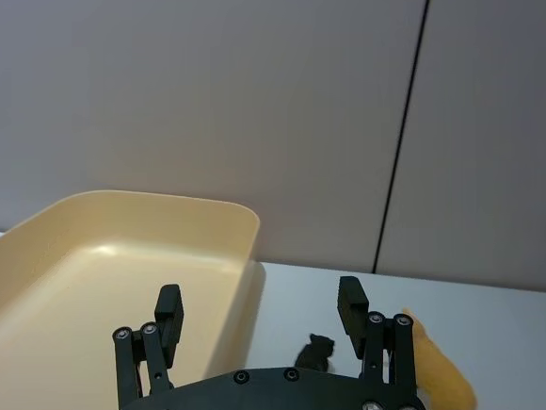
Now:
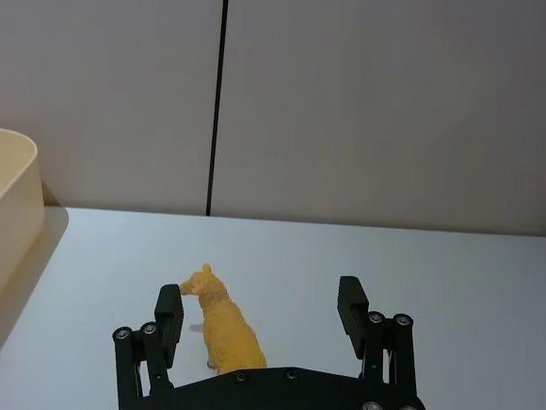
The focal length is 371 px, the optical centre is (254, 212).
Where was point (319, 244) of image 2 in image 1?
[485, 303]
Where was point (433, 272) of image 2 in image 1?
out of view
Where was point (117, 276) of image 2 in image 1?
[315, 318]
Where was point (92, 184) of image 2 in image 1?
[282, 244]
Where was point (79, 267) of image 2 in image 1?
[285, 309]
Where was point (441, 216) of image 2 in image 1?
out of view
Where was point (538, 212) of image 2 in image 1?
out of view
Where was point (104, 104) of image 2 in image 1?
[302, 183]
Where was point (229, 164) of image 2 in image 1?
[397, 229]
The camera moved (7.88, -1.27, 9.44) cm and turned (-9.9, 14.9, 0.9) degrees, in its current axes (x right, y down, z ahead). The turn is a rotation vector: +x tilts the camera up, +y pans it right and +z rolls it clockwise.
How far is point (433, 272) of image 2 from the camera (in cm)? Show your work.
In image 1: out of view, so can't triangulate
Depth ≈ 38.9 cm
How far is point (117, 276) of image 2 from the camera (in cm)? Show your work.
In image 1: (315, 318)
Lens distortion: small
Without the rotation = (315, 318) rotated by (9.9, -14.9, -0.9) degrees = (218, 250)
Disparity in x = 218 − 117 = 101 px
Pixels from centre = 218 − 254 = -36 px
Depth = (focal length × move right − pixels from centre × move ahead) / disparity = (371 × 7.88 − (-36) × 9.44) / 101 = (2923.48 − (-339.84)) / 101 = 3263.32 / 101 = 32.3 cm
